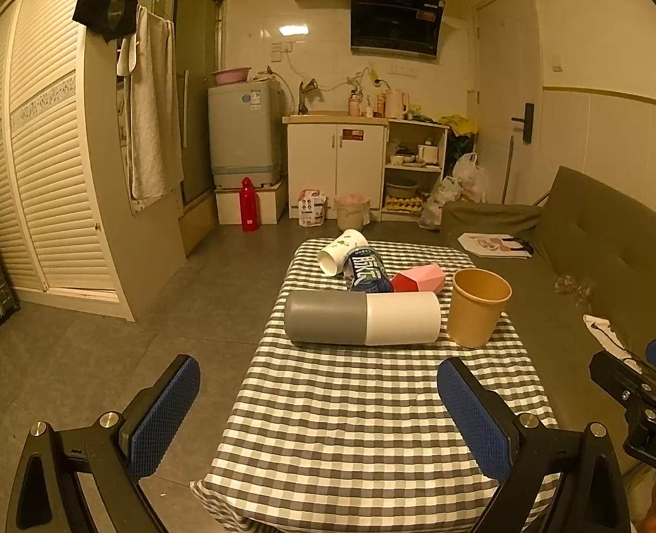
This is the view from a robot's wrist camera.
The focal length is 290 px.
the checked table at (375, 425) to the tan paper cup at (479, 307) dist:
20 centimeters
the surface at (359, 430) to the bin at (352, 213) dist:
172 centimeters
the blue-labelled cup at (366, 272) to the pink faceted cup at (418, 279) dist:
8 centimeters
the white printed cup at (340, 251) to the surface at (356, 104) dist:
186 centimeters
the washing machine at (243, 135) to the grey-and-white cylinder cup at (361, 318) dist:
190 centimeters
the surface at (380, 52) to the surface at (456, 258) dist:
221 centimeters
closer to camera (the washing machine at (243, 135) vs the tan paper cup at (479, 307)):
The tan paper cup
